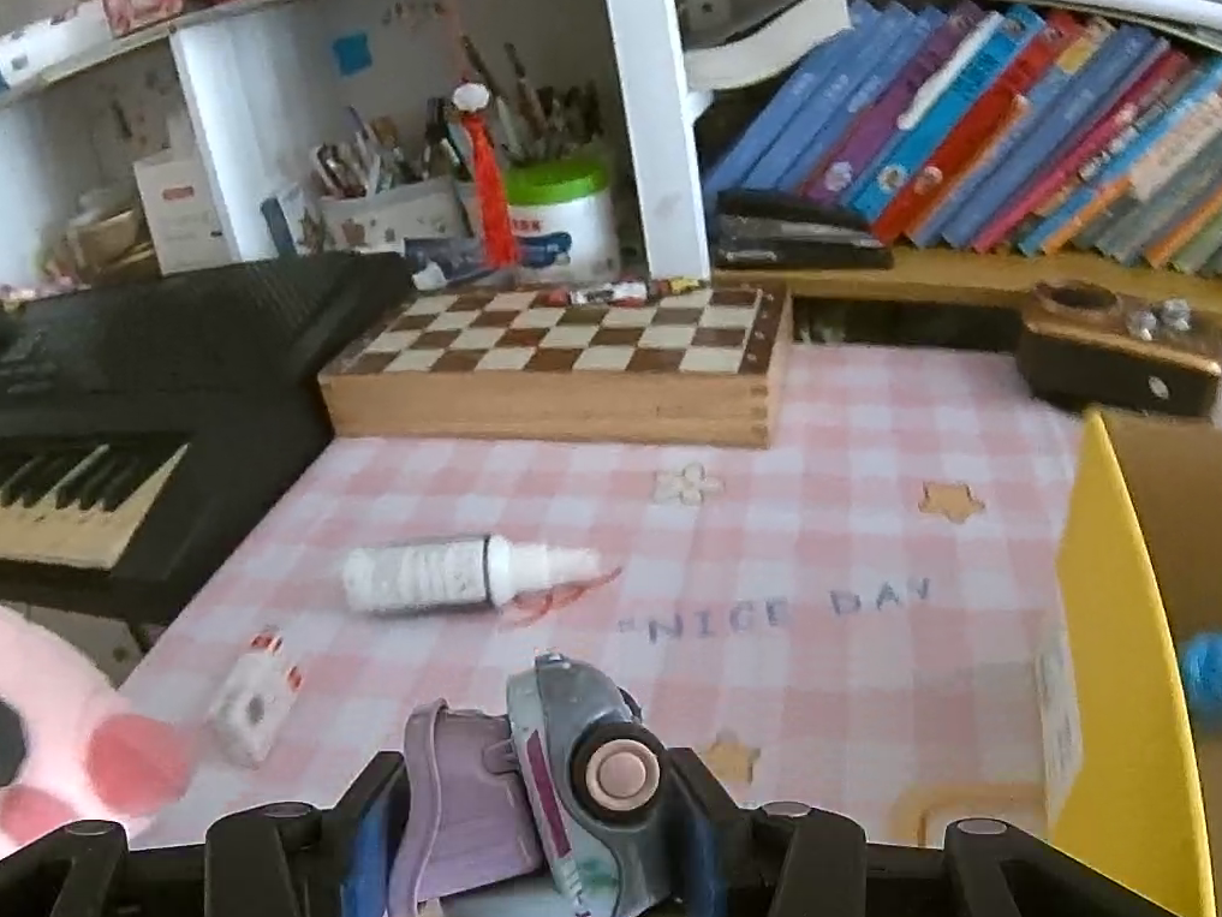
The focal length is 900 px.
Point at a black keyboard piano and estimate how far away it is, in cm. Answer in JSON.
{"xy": [83, 453], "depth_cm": 60.8}
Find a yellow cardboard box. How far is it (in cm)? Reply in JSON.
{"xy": [1164, 805], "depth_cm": 15.6}
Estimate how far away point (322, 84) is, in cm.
84.1
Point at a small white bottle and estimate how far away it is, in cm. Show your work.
Pixel: (457, 572)
Endpoints: (342, 581), (600, 563)
Size in pixels = sqrt((600 - 342)**2 + (581 - 563)**2) = 259 px
True size ~ 11.9 cm
Distance = focal length * true size / size in pixels = 900 * 11.9 / 259 = 41.4 cm
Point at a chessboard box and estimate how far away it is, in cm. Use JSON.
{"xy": [684, 365], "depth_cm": 48.3}
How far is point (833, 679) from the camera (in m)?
0.345
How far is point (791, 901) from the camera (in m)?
0.076
